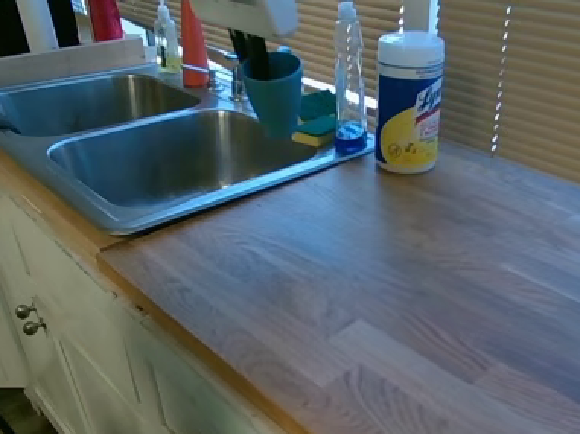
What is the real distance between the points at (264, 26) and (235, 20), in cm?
6.5
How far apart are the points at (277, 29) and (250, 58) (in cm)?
10.6
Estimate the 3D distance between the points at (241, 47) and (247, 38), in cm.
2.7
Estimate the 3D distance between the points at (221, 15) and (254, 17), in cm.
8.1
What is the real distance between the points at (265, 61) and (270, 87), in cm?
4.0
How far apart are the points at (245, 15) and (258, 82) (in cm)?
9.9
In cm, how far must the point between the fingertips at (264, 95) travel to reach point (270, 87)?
1.6
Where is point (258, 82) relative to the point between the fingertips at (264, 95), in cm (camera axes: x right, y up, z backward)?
-0.4, 0.9, 2.7
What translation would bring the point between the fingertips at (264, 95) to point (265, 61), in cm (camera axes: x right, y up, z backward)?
0.8, 3.4, 3.9
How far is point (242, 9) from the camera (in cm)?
73.5
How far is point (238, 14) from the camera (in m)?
0.75
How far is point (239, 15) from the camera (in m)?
0.75
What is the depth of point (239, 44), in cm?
79.8
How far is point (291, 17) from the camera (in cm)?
70.7
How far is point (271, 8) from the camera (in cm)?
68.7
